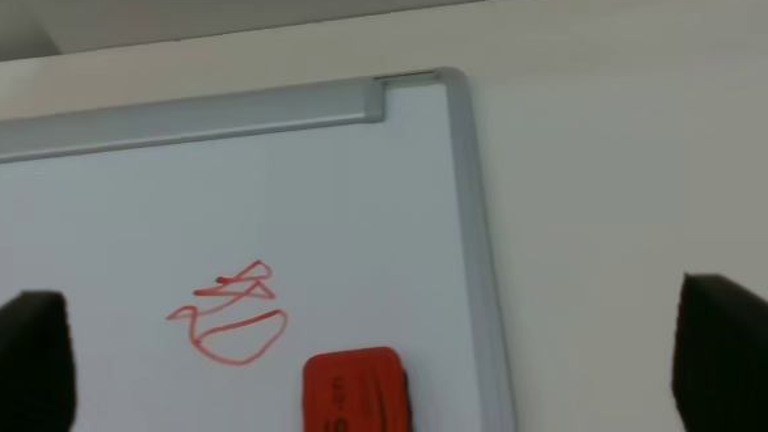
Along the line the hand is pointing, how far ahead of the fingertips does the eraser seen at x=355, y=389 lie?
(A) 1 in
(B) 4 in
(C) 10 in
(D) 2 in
(C) 10 in
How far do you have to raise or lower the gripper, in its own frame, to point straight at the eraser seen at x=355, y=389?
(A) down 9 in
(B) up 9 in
(A) down 9 in
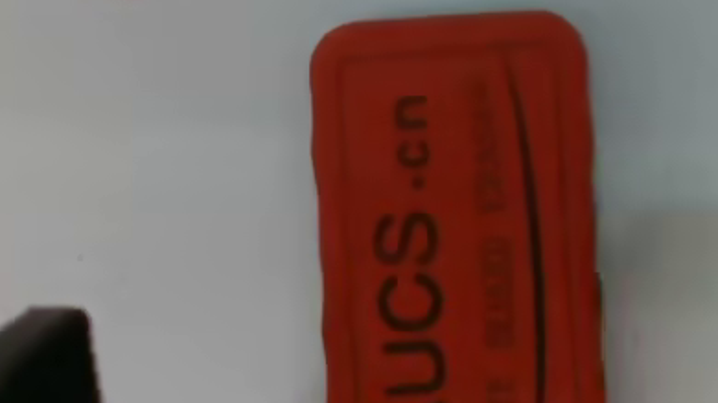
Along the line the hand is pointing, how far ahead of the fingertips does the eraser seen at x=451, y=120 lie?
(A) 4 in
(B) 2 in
(A) 4 in
